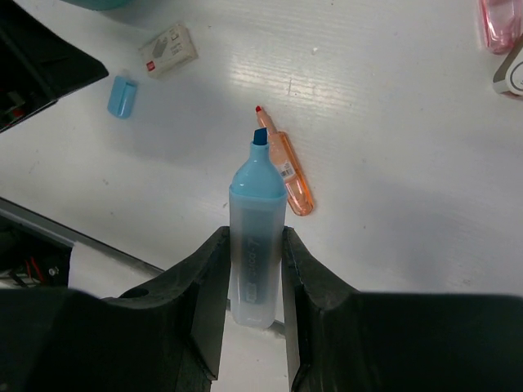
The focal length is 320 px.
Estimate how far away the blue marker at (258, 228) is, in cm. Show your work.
Actual span ≈ 2.3 cm
Edges: (230, 228), (283, 228)
Span in pixels = 283 - 230 = 53 px
Depth = focal length · actual span / span in pixels = 320 · 2.3 / 53 = 13.9 cm
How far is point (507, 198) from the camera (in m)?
0.260
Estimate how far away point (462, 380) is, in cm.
2.9
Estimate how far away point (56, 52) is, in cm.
22.9
